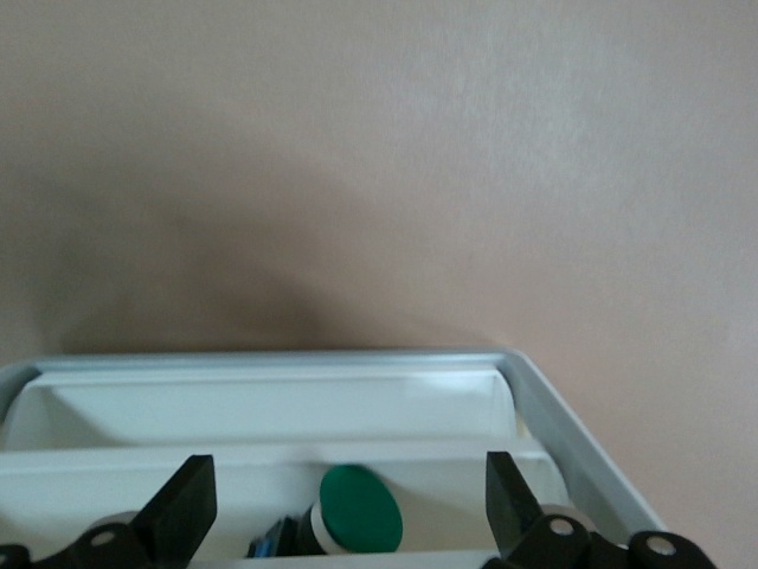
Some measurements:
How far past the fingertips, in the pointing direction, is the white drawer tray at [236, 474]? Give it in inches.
0.7in.

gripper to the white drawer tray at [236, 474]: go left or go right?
Left.

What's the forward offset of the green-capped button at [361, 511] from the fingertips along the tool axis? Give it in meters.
0.007m.

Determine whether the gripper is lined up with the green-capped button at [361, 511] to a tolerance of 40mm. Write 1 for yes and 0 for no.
1

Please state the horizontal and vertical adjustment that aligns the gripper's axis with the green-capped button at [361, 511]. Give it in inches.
Right: 0.1in / down: 0.9in.

